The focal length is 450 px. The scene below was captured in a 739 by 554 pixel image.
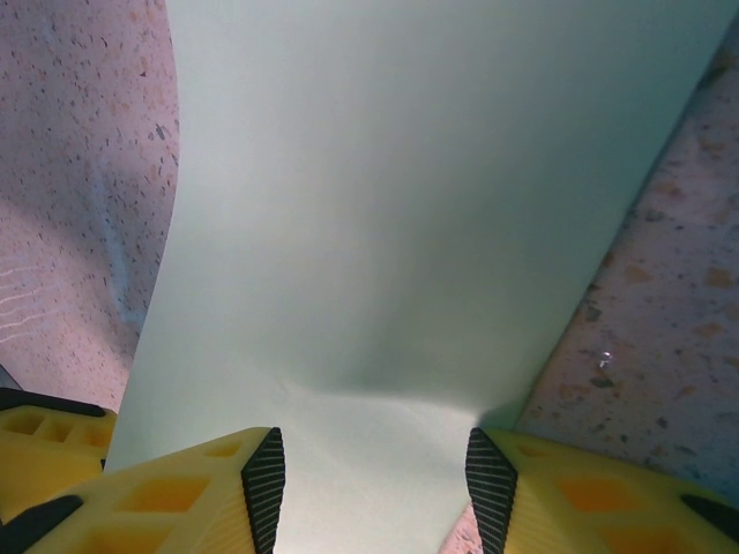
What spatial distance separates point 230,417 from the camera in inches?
6.33

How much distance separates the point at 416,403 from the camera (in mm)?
100

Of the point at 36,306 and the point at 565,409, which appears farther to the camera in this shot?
the point at 36,306

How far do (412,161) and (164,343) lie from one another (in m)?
0.139

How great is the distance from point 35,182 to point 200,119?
0.153 meters

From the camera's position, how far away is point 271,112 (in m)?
0.100

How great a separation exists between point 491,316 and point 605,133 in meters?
0.035

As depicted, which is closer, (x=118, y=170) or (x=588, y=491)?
(x=588, y=491)

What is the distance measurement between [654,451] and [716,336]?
2.2 centimetres

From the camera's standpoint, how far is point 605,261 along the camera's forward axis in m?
0.066

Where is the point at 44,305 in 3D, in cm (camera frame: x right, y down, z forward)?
(-20.2, 1.5, 27.6)

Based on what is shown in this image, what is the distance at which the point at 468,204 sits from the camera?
7.7cm

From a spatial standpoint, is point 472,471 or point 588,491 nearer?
point 588,491

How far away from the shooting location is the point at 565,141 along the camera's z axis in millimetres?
65

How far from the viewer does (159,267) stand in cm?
15.8

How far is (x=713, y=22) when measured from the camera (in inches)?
2.01

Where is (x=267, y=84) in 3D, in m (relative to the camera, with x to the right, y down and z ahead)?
(-0.023, -0.043, 0.098)
